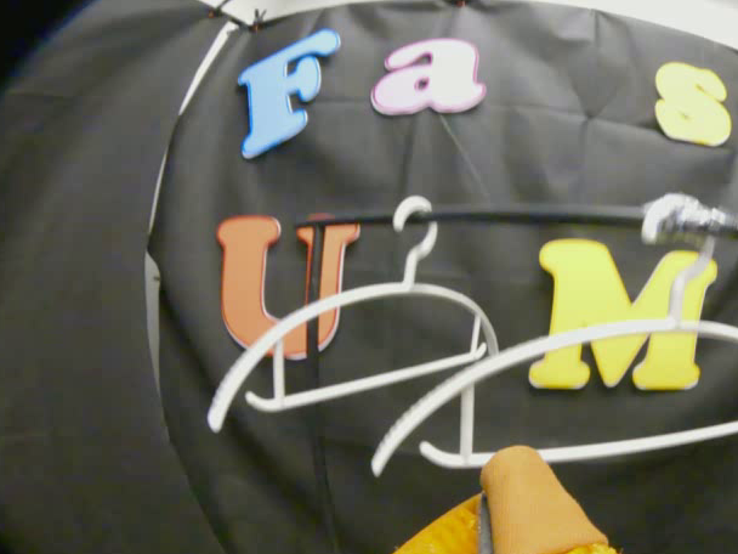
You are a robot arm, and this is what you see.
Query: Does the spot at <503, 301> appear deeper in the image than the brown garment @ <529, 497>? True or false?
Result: True.
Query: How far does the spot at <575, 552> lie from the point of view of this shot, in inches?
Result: Approx. 2.6 inches.
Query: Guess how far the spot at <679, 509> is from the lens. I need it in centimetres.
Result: Approx. 46.2 centimetres.
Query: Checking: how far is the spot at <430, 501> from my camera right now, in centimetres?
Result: Approx. 62.4 centimetres.
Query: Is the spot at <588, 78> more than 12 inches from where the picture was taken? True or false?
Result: True.
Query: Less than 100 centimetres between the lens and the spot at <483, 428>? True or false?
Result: True.
